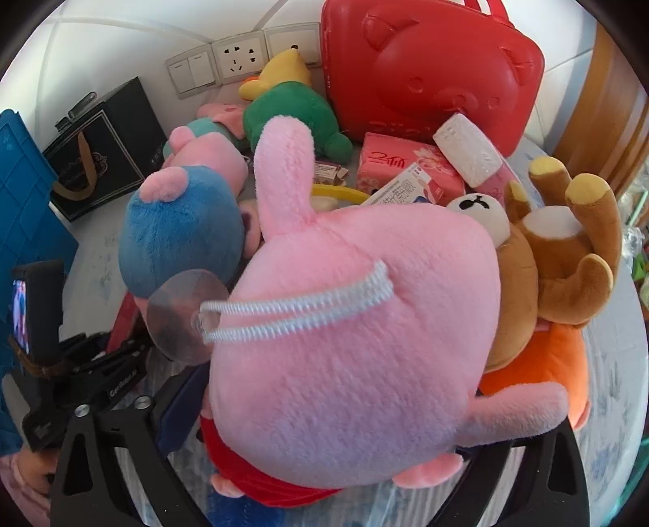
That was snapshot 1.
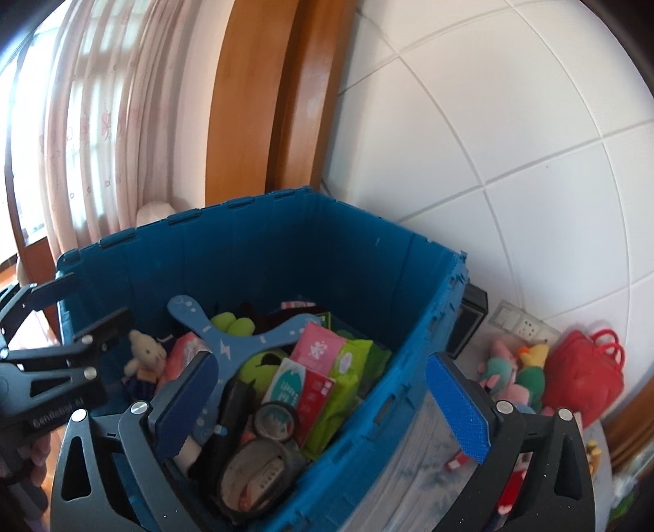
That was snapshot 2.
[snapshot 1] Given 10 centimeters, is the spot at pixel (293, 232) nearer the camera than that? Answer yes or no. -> yes
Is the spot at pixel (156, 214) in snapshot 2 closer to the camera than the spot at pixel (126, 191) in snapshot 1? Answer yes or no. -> no
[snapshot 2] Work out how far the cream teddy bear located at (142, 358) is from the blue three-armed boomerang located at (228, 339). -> ~13.7 centimeters
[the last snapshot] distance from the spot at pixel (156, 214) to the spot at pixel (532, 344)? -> ~159.3 centimeters
